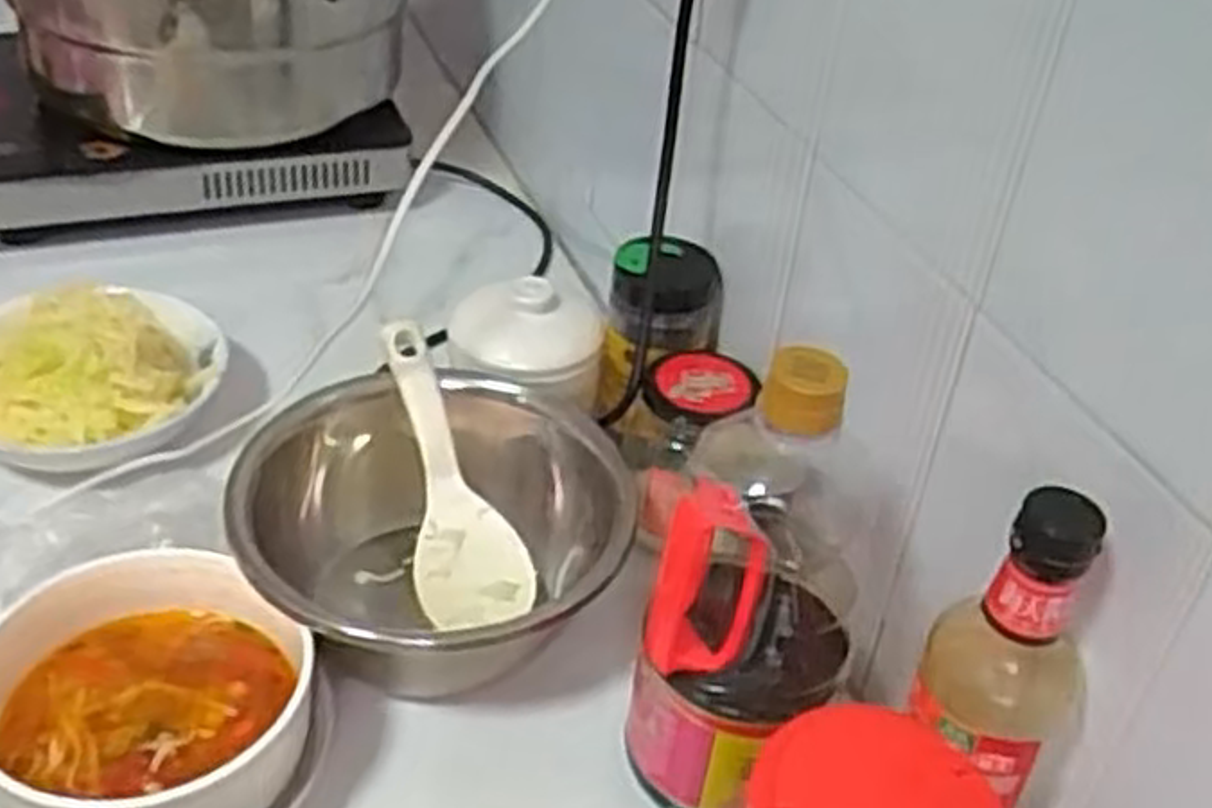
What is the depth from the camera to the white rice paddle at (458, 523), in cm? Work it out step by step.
Edges: (413, 322), (452, 631)
Actual span across the line of sight ≈ 18.2 cm
Span in the image = √((452 − 413)² + (631 − 322)²) = 311 px
Focal length ≈ 1230 px
Depth = focal length × actual span ÷ span in the image = 1230 × 18.2 ÷ 311 = 72.0 cm
